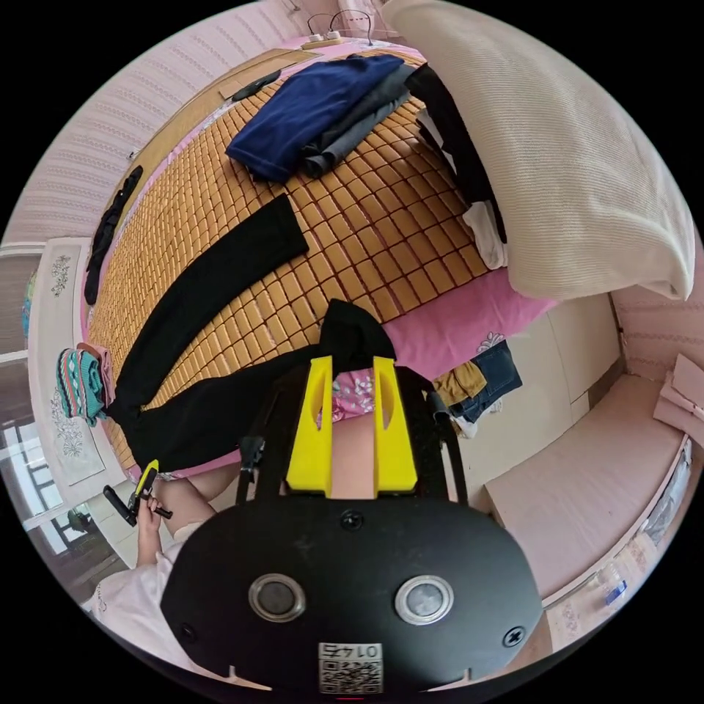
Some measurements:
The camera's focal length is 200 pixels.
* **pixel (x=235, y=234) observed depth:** 26.4 cm.
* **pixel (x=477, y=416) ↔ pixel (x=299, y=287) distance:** 72.9 cm.
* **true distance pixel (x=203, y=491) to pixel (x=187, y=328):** 63.5 cm.
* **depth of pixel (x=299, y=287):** 26.5 cm.
